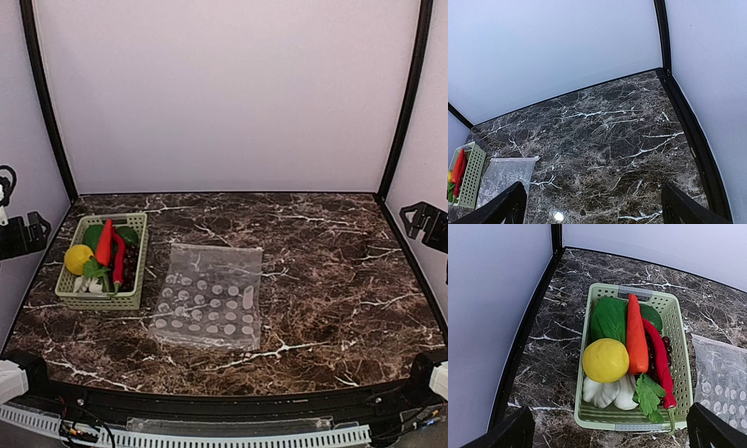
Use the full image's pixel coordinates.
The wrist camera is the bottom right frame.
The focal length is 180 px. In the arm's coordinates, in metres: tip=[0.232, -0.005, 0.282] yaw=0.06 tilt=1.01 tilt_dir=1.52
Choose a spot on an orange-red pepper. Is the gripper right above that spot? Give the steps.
Orange-red pepper: at (636, 335)
Where the gripper would land: (589, 423)
Error right in the image ≈ 0.081 m
Error up in the image ≈ 0.155 m
Image right, in the arm's axes = (cos(yaw), sin(yaw)) = (cos(0.06), sin(0.06)) = (0.998, 0.060)
Image up, in the arm's axes = (-sin(yaw), cos(yaw)) = (-0.060, 0.998)
Move = error right * image right + error up * image up = 0.081 * (0.998, 0.060) + 0.155 * (-0.060, 0.998) = (0.072, 0.160) m
New position = tip + move = (0.232, -0.005) + (0.072, 0.160) = (0.304, 0.155) m
Length of the move = sqrt(0.072^2 + 0.160^2) = 0.175 m
Lined up (within 0.02 m)? 0.175 >= 0.02, so no
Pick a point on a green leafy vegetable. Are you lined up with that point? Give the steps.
Green leafy vegetable: at (609, 319)
Where the gripper would land: (589, 423)
Error right in the image ≈ 0.036 m
Error up in the image ≈ 0.203 m
Image right, in the arm's axes = (cos(yaw), sin(yaw)) = (cos(0.06), sin(0.06)) = (0.998, 0.060)
Image up, in the arm's axes = (-sin(yaw), cos(yaw)) = (-0.060, 0.998)
Move = error right * image right + error up * image up = 0.036 * (0.998, 0.060) + 0.203 * (-0.060, 0.998) = (0.024, 0.205) m
New position = tip + move = (0.232, -0.005) + (0.024, 0.205) = (0.256, 0.200) m
Length of the move = sqrt(0.024^2 + 0.205^2) = 0.206 m
Lined up (within 0.02 m)? 0.206 >= 0.02, so no
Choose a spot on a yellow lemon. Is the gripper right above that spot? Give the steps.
Yellow lemon: at (605, 360)
Where the gripper would land: (589, 423)
Error right in the image ≈ 0.021 m
Error up in the image ≈ 0.095 m
Image right, in the arm's axes = (cos(yaw), sin(yaw)) = (cos(0.06), sin(0.06)) = (0.998, 0.060)
Image up, in the arm's axes = (-sin(yaw), cos(yaw)) = (-0.060, 0.998)
Move = error right * image right + error up * image up = 0.021 * (0.998, 0.060) + 0.095 * (-0.060, 0.998) = (0.015, 0.096) m
New position = tip + move = (0.232, -0.005) + (0.015, 0.096) = (0.247, 0.091) m
Length of the move = sqrt(0.015^2 + 0.096^2) = 0.097 m
Lined up (within 0.02 m)? 0.097 >= 0.02, so no
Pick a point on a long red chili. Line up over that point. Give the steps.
Long red chili: at (659, 362)
Where the gripper would land: (589, 423)
Error right in the image ≈ 0.128 m
Error up in the image ≈ 0.109 m
Image right, in the arm's axes = (cos(yaw), sin(yaw)) = (cos(0.06), sin(0.06)) = (0.998, 0.060)
Image up, in the arm's axes = (-sin(yaw), cos(yaw)) = (-0.060, 0.998)
Move = error right * image right + error up * image up = 0.128 * (0.998, 0.060) + 0.109 * (-0.060, 0.998) = (0.121, 0.116) m
New position = tip + move = (0.232, -0.005) + (0.121, 0.116) = (0.353, 0.111) m
Length of the move = sqrt(0.121^2 + 0.116^2) = 0.168 m
Lined up before the move (within 0.02 m)? 0.168 >= 0.02, so no
